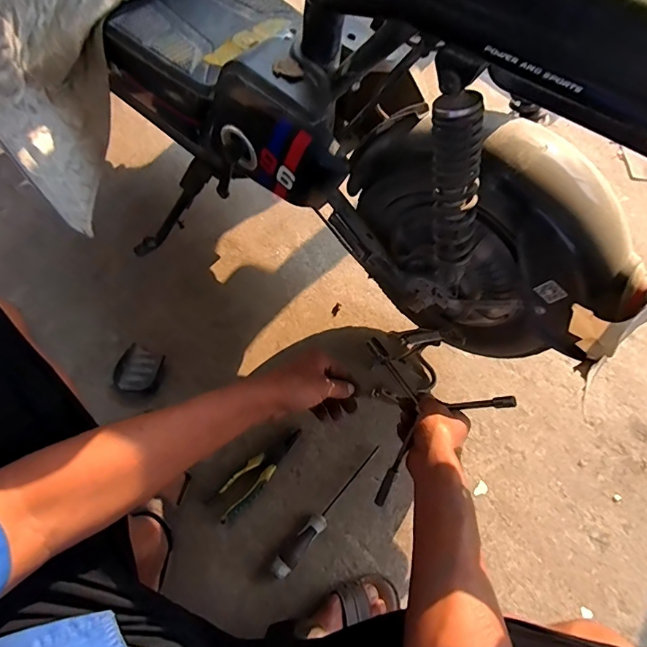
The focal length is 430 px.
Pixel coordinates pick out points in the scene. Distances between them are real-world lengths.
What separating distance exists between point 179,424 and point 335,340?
412mm

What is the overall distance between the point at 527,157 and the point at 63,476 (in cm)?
51.9

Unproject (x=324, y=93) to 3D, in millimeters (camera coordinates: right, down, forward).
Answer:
(1, -276, 526)

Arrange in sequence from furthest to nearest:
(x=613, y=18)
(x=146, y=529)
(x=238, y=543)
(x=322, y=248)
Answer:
(x=322, y=248), (x=238, y=543), (x=146, y=529), (x=613, y=18)

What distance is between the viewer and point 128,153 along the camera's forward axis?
950 millimetres

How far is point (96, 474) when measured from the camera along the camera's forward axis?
356mm

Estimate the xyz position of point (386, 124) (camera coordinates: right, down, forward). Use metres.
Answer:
(0.080, -0.252, 0.555)

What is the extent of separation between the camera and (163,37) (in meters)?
0.62

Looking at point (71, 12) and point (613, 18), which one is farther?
point (71, 12)

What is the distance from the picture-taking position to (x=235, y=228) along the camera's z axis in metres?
0.90

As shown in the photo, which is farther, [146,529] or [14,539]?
[146,529]

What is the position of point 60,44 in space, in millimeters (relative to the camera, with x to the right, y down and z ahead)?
(-387, -410, 641)

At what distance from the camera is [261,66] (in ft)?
1.75

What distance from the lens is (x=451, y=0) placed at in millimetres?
349

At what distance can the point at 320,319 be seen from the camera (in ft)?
2.70

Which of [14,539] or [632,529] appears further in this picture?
[632,529]

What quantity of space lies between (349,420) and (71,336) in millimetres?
534

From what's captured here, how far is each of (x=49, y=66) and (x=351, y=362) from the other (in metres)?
0.66

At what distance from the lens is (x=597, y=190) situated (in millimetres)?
456

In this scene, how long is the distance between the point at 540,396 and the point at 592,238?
1.340 feet

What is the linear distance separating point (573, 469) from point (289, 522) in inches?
19.40

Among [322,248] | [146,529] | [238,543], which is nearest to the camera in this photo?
[146,529]

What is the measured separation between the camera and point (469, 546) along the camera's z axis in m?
0.39
